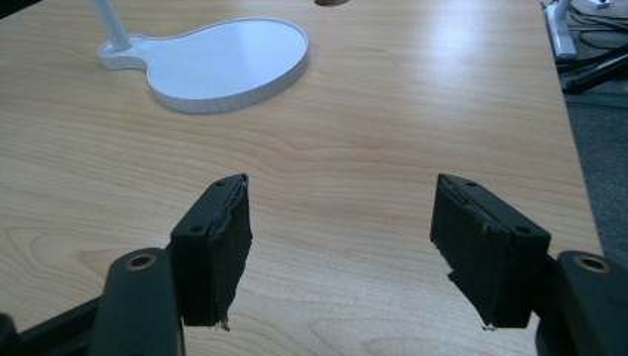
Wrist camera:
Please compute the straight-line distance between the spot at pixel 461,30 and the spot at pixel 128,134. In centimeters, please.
35.1
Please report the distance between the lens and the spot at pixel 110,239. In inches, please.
8.3
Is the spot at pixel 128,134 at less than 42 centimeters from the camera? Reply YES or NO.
YES
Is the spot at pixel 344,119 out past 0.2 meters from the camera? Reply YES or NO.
YES
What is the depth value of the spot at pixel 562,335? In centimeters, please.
6.0
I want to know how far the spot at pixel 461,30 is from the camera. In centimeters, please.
34.5
